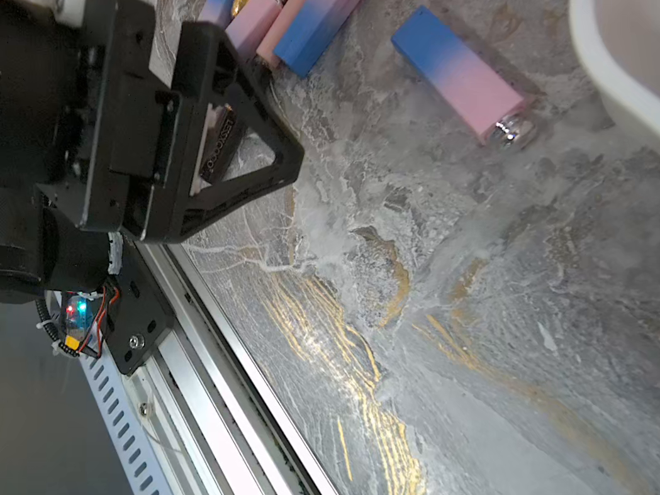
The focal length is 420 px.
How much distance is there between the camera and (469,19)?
248 mm

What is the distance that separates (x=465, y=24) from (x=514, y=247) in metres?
0.11

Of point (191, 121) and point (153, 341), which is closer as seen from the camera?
point (191, 121)

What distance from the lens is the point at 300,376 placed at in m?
0.26

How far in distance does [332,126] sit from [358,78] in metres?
0.03

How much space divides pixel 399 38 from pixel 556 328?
147 millimetres

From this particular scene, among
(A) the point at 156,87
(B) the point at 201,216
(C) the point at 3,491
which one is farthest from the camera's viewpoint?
(C) the point at 3,491

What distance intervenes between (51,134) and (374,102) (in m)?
0.18

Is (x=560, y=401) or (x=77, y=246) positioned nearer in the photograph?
(x=560, y=401)

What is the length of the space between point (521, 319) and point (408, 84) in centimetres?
12.6

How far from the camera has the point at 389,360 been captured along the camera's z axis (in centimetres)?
23.7

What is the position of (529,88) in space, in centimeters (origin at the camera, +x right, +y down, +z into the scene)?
(8.4, -6.5, 23.3)

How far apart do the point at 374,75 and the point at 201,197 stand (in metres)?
0.15

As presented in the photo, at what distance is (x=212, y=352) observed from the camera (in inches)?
11.15

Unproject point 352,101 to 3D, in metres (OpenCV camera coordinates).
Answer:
(0.009, -0.078, 0.267)

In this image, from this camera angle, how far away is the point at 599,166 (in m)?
0.22

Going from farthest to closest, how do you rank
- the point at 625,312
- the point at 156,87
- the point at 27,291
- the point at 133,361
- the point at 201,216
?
the point at 133,361 > the point at 27,291 > the point at 625,312 > the point at 201,216 > the point at 156,87

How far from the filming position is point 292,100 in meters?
0.28

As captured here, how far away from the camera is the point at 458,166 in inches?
9.43

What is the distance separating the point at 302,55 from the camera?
10.48 inches

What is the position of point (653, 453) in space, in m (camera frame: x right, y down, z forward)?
(0.117, 0.075, 0.197)

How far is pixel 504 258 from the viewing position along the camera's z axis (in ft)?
0.74
